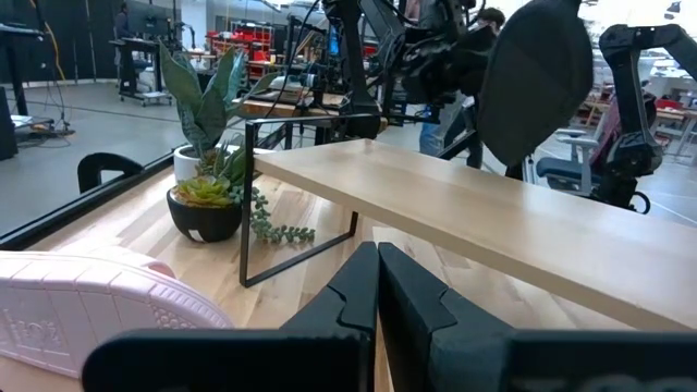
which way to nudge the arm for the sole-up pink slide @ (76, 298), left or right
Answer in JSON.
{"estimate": "left"}
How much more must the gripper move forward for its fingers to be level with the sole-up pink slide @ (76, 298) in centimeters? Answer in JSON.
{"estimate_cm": 10}
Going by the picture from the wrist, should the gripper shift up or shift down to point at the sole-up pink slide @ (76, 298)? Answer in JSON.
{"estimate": "down"}
